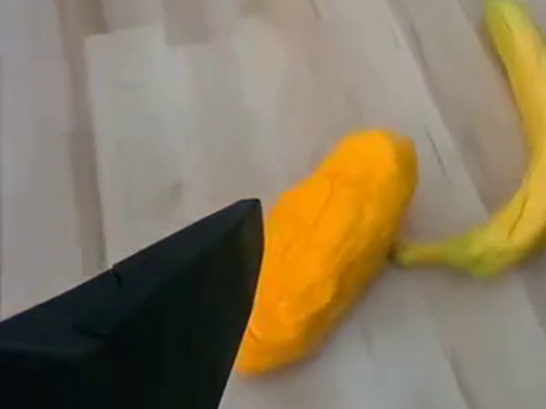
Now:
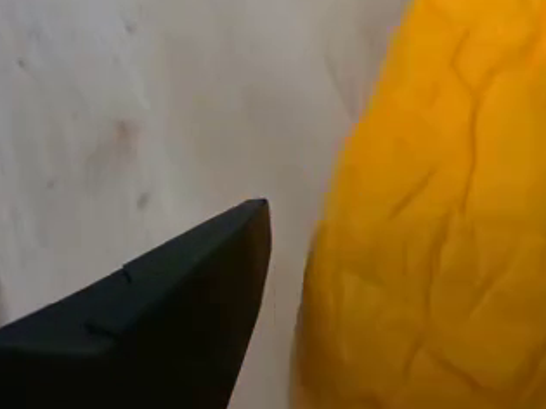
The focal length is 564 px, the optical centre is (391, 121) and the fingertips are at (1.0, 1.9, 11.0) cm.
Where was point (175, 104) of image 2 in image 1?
[205, 179]
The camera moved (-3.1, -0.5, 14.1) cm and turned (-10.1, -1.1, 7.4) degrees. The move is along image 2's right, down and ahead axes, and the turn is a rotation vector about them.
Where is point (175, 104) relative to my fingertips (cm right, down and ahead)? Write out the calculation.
Same point in image 1: (205, 179)
Lens distortion: small
Without the rotation = (205, 179) rotated by (10.1, 1.1, -7.4) degrees = (221, 102)
Disparity in x = 221 - 175 = 46 px
Pixels from centre = 221 - 391 = -170 px
Depth = (focal length · move right - pixels from centre · move ahead) / disparity = (564 · (-3.1) - (-170) · 14.1) / 46 = (-1748.4 - (-2397)) / 46 = 648.6 / 46 = 14.1 cm
Right of the camera = (x - centre x) · depth / focal length = (175 - 391) · 14.1 / 564 = -5.4 cm
Down from the camera = (y - centre y) · depth / focal length = (104 - 121) · 14.1 / 564 = -0.4 cm
Offset = (right, down, depth) - fingertips = (-5.4, -0.4, 14.1) - (1.0, 1.9, 11.0) = (-6.4, -2.3, 3.1) cm
Between the fingers? no
